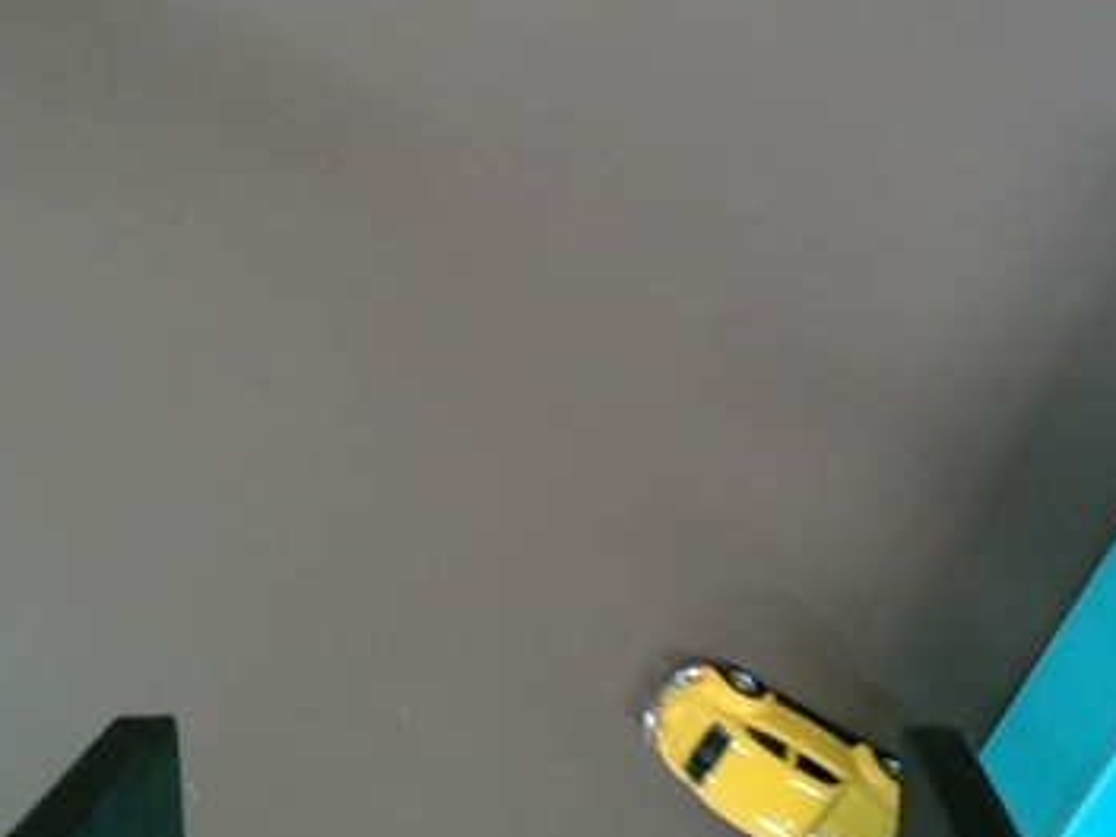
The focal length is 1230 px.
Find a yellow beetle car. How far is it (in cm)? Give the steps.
Position in the image: (768, 762)
Edge pixels: (739, 829), (807, 711)
Size in pixels = √((807 − 739)² + (829 − 711)²) = 136 px
True size ≈ 5.1 cm
Depth = focal length × true size / size in pixels = 1230 × 5.1 / 136 = 46.1 cm
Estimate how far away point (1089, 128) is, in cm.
41.6
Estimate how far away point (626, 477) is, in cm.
47.0
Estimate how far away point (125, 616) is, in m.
0.516
